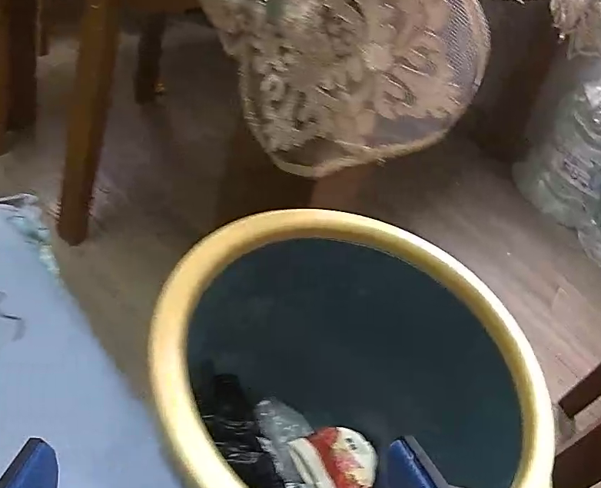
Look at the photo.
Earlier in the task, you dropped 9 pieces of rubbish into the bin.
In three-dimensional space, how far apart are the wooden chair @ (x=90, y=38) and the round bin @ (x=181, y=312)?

38.3 cm

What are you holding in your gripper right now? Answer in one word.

Nothing

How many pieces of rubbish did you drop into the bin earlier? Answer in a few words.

9 pieces

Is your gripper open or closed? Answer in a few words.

It is open.

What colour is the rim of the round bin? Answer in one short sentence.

The rim of the bin is yellow.

